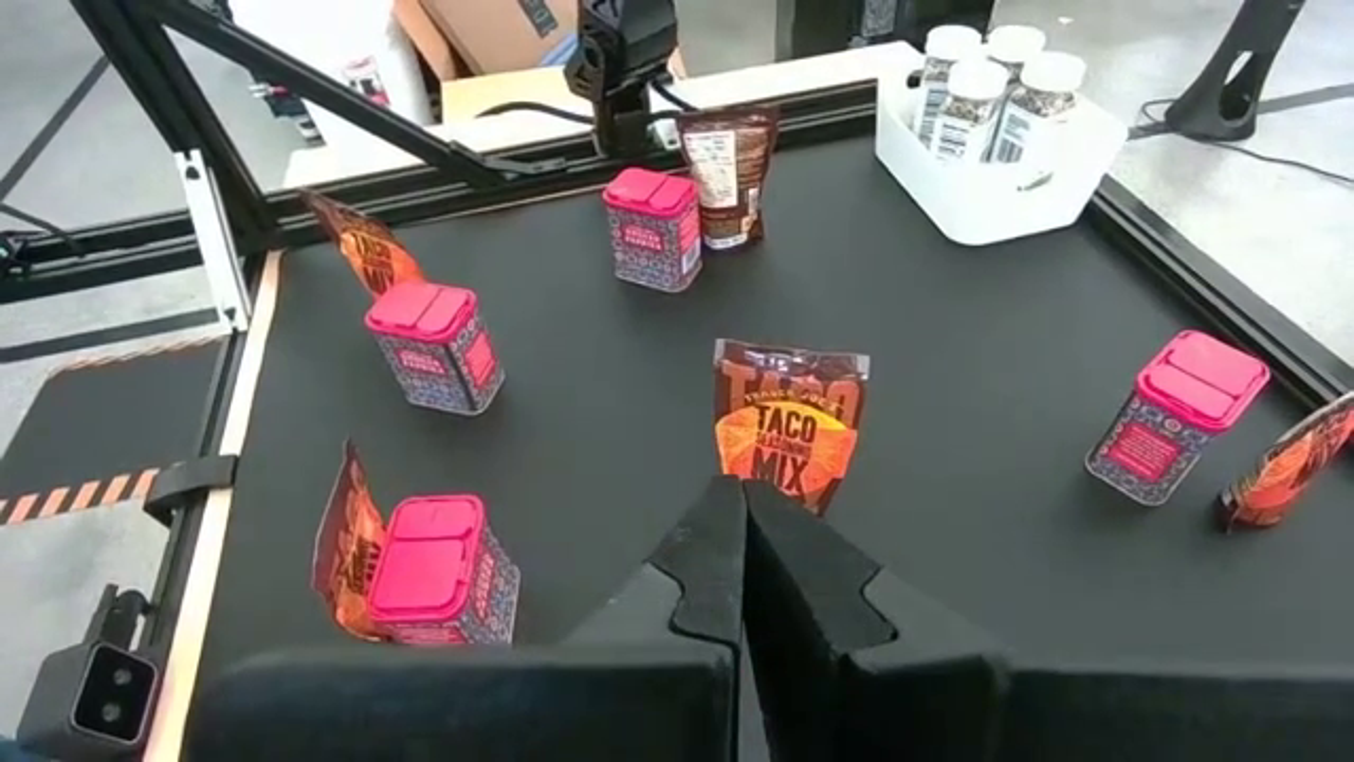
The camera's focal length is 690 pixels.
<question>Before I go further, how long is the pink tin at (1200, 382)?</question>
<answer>about 10.0 cm</answer>
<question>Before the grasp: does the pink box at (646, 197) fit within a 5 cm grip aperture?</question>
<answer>no</answer>
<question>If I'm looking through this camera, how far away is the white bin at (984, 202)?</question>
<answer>about 54.6 cm</answer>
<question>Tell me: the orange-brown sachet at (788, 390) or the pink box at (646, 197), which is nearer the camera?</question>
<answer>the orange-brown sachet</answer>
